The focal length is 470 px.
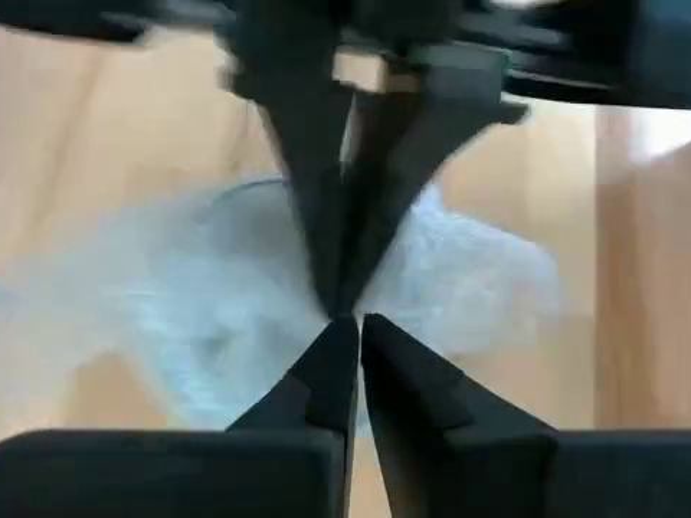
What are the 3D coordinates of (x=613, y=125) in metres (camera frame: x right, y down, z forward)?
(0.156, -0.077, 0.275)

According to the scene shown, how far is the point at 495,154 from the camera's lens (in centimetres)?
26.3

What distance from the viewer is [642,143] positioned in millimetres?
275

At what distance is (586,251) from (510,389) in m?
0.09

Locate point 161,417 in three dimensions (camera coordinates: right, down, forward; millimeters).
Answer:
(-86, 74, 214)

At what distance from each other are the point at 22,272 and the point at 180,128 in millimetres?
107

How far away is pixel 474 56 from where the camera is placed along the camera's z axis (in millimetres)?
109

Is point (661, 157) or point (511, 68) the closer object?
point (511, 68)

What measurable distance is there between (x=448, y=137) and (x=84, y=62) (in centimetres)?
23.0

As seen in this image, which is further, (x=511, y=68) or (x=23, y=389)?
(x=23, y=389)

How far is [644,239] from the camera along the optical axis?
263 mm

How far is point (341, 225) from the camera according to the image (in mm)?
148

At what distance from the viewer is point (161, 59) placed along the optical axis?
25.7 centimetres

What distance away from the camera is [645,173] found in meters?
0.27

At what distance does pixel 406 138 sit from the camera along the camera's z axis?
0.12 metres

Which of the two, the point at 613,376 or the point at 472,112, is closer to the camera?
the point at 472,112

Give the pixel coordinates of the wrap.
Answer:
(274, 300)
